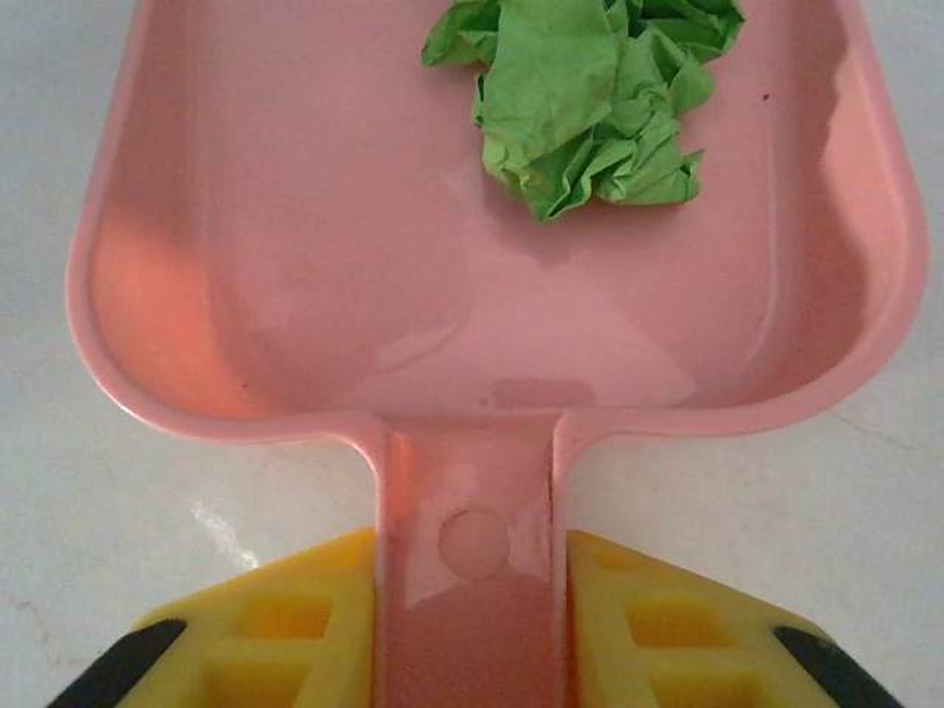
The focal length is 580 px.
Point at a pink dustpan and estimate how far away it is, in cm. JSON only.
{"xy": [300, 264], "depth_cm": 12.2}
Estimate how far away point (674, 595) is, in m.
0.073
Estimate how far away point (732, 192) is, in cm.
11.8
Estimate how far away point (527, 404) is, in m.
0.114
